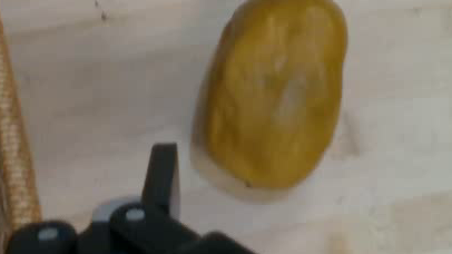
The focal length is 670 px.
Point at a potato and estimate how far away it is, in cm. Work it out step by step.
Position in the image: (275, 85)
Edge pixels: (209, 70), (340, 102)
Span in pixels = sqrt((340 - 209)**2 + (102 - 70)**2) = 135 px
Real span ~ 5.8 cm
Distance = focal length * real span / span in pixels = 670 * 5.8 / 135 = 28.8 cm
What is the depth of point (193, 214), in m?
0.315
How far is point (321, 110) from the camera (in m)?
0.286
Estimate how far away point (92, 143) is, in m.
0.329
